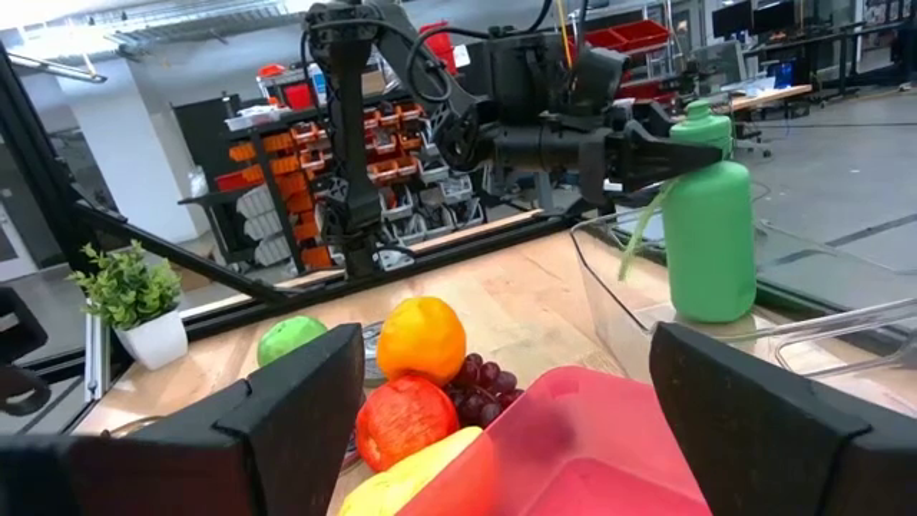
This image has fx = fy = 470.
Operator: Sliding the camera sideways to centre the green apple, which way should it move, right or left?
1. left 2. right
Robot: 1. left
Operator: Would the left-right distance between the green bottle at (708, 227) and the green apple start shrinking if the green bottle at (708, 227) rolled toward the left of the picture?
1. yes 2. no
Robot: 1. yes
Operator: If I put my fingers on the right side of the green bottle at (708, 227), from the camera's view, are they between the green bottle at (708, 227) and the orange at (421, 338)?
1. no 2. yes
Robot: 1. no
Operator: Reading the image from its top edge downward, does the green apple come after the green bottle at (708, 227)?
1. yes 2. no
Robot: 1. yes
